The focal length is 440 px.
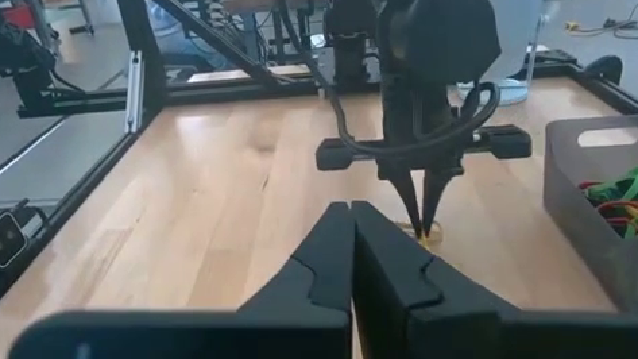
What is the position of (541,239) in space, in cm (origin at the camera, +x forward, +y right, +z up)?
(41.3, 20.4, -5.5)

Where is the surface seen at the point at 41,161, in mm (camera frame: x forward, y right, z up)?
(2552, -1680, 110)

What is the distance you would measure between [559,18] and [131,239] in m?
4.116

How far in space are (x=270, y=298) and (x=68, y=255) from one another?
0.463 meters

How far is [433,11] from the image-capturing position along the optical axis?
0.282m

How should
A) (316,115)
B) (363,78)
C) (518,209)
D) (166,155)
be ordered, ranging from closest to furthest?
(518,209) < (166,155) < (316,115) < (363,78)

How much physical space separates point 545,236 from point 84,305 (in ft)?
1.389

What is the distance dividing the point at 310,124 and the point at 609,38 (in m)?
3.561

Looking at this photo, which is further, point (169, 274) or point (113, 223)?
point (113, 223)

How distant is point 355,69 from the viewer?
0.753 metres

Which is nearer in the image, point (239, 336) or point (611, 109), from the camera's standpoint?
point (239, 336)

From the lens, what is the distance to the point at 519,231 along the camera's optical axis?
42.7 cm

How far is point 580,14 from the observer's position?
364.5cm

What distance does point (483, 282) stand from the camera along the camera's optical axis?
37.5 centimetres

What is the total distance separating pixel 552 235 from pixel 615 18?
397.3 cm

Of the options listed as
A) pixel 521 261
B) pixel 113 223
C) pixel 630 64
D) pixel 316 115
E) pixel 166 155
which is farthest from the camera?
pixel 630 64

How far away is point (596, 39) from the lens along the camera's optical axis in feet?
10.886

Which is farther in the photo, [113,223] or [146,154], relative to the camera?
[146,154]

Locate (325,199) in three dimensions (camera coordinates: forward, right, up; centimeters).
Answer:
(49.9, 0.7, -2.1)

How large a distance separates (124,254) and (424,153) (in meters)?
0.311

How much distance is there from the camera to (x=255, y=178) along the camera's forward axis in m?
0.549

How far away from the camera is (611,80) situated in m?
0.702

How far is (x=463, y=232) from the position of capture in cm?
43.1
